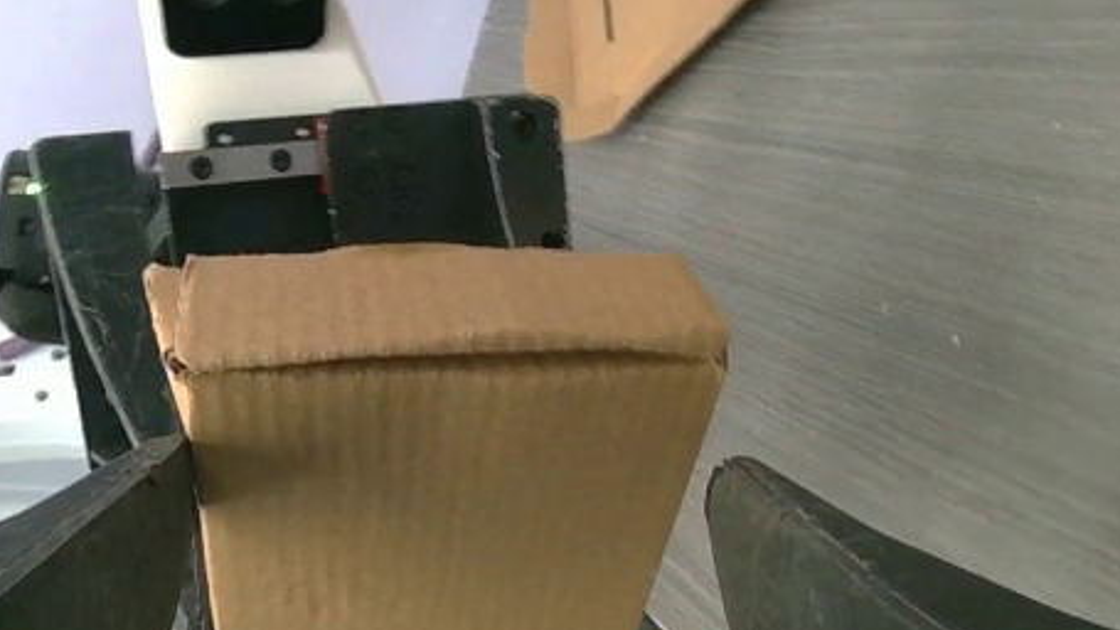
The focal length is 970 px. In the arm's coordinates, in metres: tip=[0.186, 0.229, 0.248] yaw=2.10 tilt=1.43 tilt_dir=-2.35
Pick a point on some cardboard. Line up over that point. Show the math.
Cardboard: at (446, 436)
Where the gripper would land: (451, 467)
Offset right in the image ~ 0.006 m
Offset up in the image ~ 0.002 m
Image right, in the arm's axes = (cos(yaw), sin(yaw)) = (cos(2.10), sin(2.10)) = (-0.505, 0.863)
Image up, in the arm's axes = (-sin(yaw), cos(yaw)) = (-0.863, -0.505)
Move = offset right * image right + offset up * image up = 0.006 * (-0.505, 0.863) + 0.002 * (-0.863, -0.505) = (-0.005, 0.004) m
New position = tip + move = (0.186, 0.229) + (-0.005, 0.004) = (0.181, 0.233) m
Distance to move = sqrt((-0.005)**2 + 0.004**2) = 0.006 m
Lined up before moving (within 0.02 m)? 0.006 < 0.02, so yes
